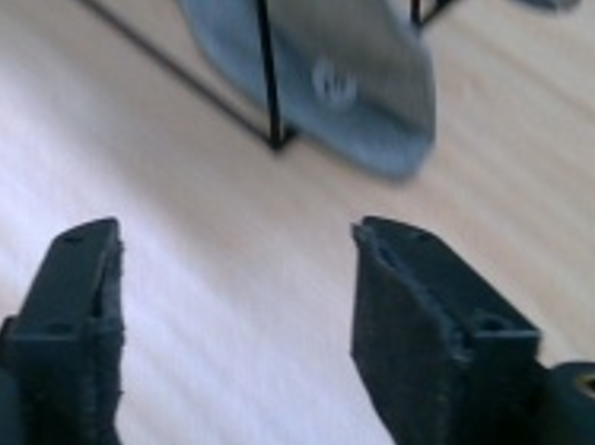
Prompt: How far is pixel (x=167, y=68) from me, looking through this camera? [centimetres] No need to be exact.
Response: It's roughly 25 cm from the lens.

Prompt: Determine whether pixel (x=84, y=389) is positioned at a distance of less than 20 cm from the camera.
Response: yep

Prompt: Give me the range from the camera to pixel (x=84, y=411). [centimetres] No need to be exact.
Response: The camera is 7 cm from pixel (x=84, y=411).

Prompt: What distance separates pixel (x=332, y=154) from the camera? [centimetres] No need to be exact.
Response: The camera is 25 cm from pixel (x=332, y=154).

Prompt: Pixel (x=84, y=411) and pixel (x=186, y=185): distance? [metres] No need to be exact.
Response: 0.16 m or so.

